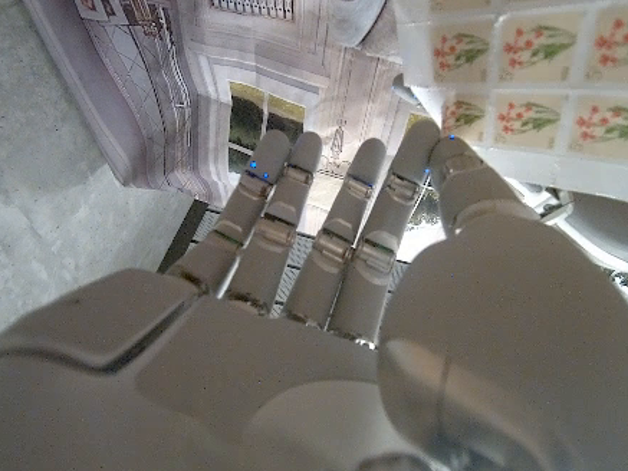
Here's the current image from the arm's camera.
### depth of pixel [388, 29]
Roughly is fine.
roughly 510 mm

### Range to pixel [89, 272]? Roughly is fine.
roughly 1057 mm

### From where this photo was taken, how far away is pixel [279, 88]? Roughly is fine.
roughly 615 mm

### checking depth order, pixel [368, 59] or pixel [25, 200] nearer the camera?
pixel [368, 59]

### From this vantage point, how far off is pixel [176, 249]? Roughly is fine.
roughly 1585 mm

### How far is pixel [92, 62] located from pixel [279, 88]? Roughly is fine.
roughly 384 mm

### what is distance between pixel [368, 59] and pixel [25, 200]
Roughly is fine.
roughly 807 mm

